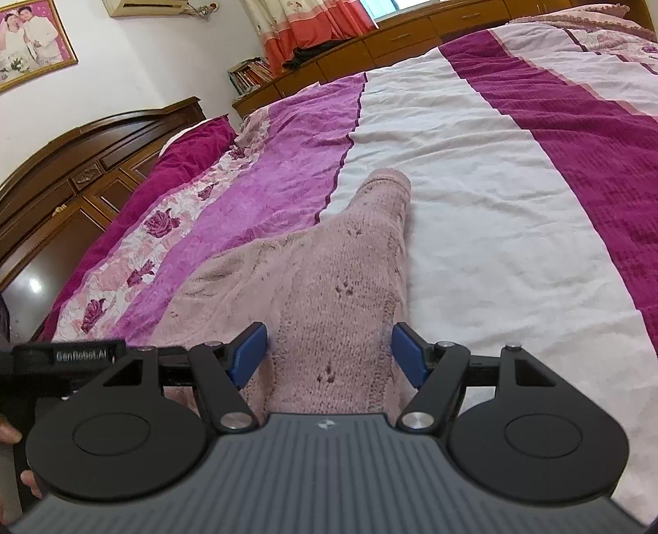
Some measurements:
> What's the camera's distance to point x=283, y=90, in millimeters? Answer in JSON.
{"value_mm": 2151}
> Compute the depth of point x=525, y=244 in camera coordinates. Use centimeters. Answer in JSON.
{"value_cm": 18.9}
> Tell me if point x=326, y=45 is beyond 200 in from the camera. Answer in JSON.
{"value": false}
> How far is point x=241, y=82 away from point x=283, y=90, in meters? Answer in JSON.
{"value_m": 0.535}
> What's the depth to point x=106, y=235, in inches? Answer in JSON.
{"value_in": 29.1}
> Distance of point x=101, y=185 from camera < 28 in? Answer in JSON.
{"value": false}
